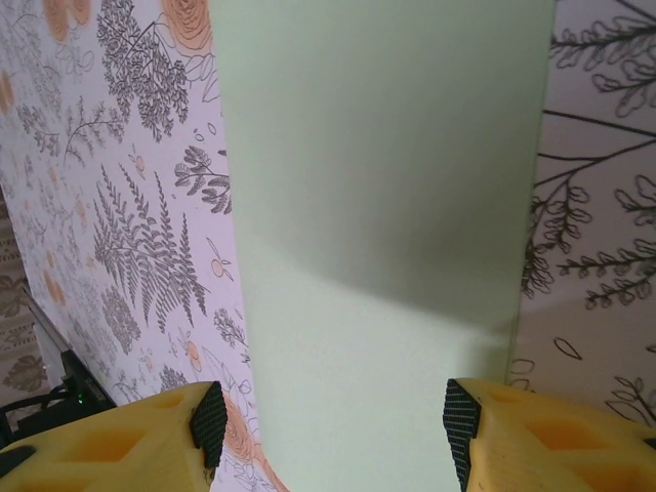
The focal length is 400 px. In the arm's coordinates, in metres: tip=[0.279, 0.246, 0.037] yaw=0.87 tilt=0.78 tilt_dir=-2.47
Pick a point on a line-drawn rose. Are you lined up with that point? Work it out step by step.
Line-drawn rose: pixel (188, 15)
Where the gripper would land if lowered vertically: (401, 352)
Error right in the picture ≈ -0.091 m
Error up in the picture ≈ 0.099 m
Picture right, in the arm's axes = (cos(yaw), sin(yaw)) = (cos(0.87), sin(0.87)) = (0.645, 0.764)
Picture up, in the arm's axes = (-sin(yaw), cos(yaw)) = (-0.764, 0.645)
Move = error right × picture right + error up × picture up = -0.091 × (0.645, 0.764) + 0.099 × (-0.764, 0.645) = (-0.134, -0.006) m
Target = tip + move = (0.279, 0.246) + (-0.134, -0.006) = (0.145, 0.240) m
Distance to move = √((-0.134)² + (-0.006)²) = 0.134 m
Lined up (within 0.02 m)? 0.134 ≥ 0.02, so no
